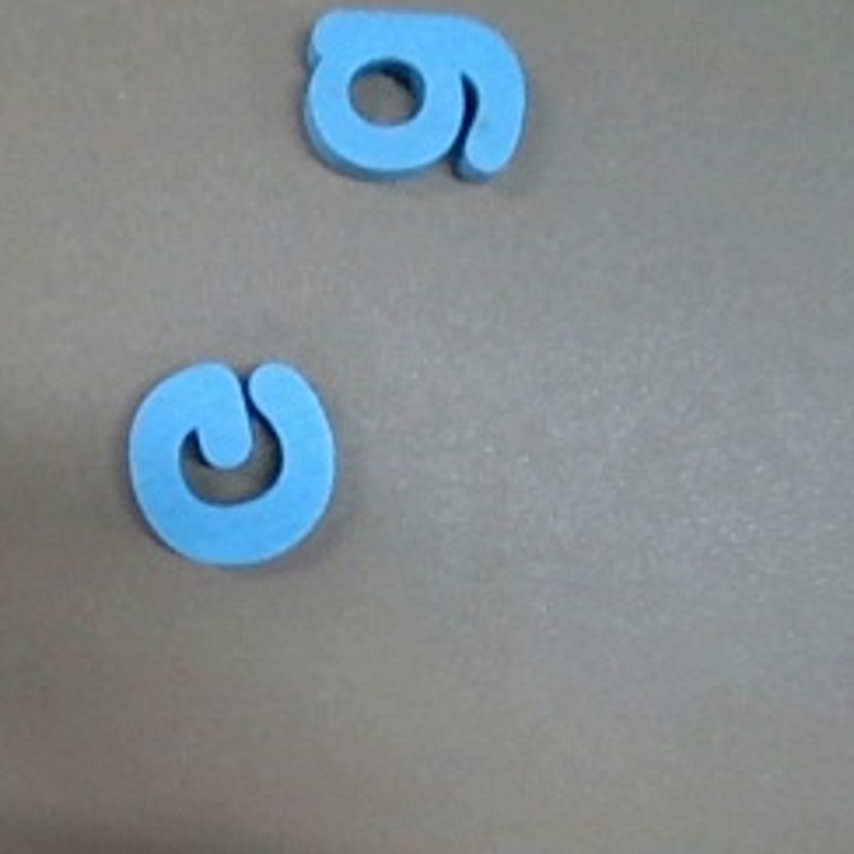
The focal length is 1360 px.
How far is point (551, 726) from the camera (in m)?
0.218
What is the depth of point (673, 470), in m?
0.215
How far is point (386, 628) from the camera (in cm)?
21.7
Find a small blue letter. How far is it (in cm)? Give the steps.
Pixel: (460, 75)
Opposite edges: (306, 91), (523, 98)
Size in the image = sqrt((523 - 306)^2 + (98 - 91)^2) = 217 px
Actual size: about 3.3 cm
Depth = focal length * actual size / size in the image = 1360 * 3.3 / 217 = 20.7 cm
